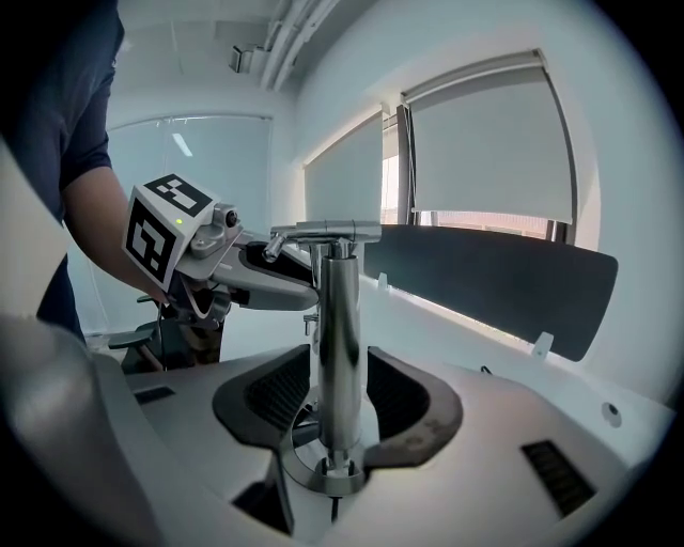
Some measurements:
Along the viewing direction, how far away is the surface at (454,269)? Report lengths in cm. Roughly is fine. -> About 40 cm from the camera.
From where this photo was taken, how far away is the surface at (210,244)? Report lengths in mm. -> 115 mm.
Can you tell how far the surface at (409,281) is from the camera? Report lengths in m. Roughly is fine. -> About 0.55 m.
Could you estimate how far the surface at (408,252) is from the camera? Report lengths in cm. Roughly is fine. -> It's 54 cm away.
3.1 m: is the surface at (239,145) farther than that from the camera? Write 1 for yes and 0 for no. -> 0
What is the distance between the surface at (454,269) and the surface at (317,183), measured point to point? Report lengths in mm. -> roughly 1486 mm
